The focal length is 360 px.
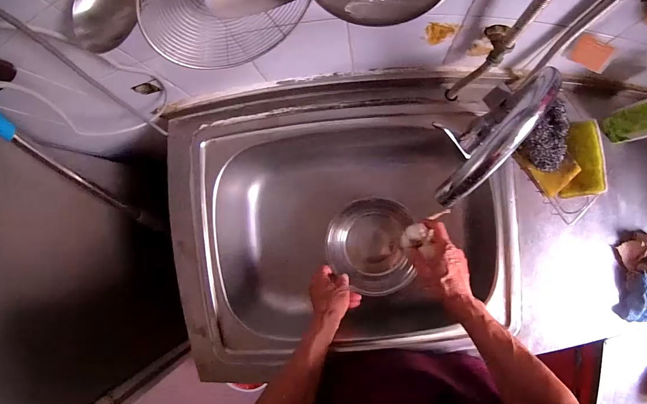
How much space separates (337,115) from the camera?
63.1 centimetres

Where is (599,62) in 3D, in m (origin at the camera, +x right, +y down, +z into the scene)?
(0.407, -0.237, 0.394)

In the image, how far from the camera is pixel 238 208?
0.734m

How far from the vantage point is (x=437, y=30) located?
432 mm

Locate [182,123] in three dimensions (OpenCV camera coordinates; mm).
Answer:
(-292, -160, 667)

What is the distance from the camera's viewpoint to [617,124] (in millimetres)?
501

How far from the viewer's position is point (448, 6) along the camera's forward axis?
38.1 cm

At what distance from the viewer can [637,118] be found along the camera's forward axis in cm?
43.7

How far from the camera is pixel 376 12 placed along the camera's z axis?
0.248m

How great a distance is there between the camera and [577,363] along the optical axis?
63.4cm

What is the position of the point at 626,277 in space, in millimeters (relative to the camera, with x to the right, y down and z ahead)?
(610, 146, 513)

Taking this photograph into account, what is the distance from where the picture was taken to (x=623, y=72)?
470 mm
